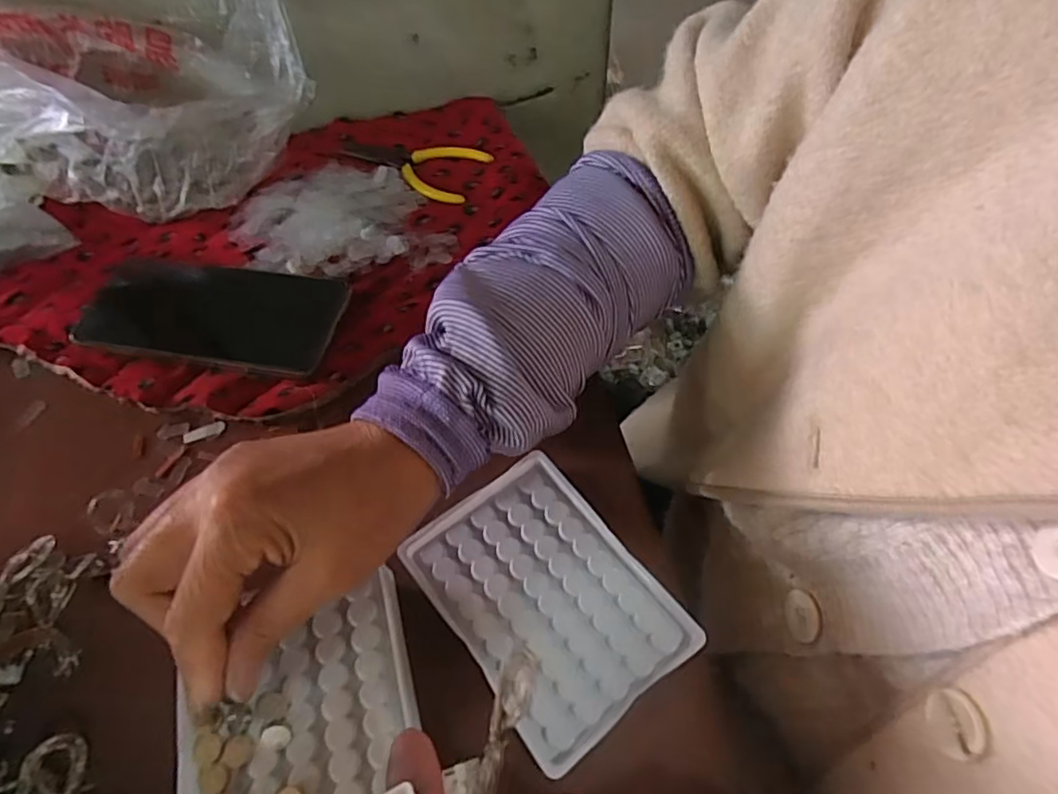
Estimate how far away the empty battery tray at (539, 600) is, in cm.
30.7
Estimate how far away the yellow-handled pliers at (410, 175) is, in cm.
49.1
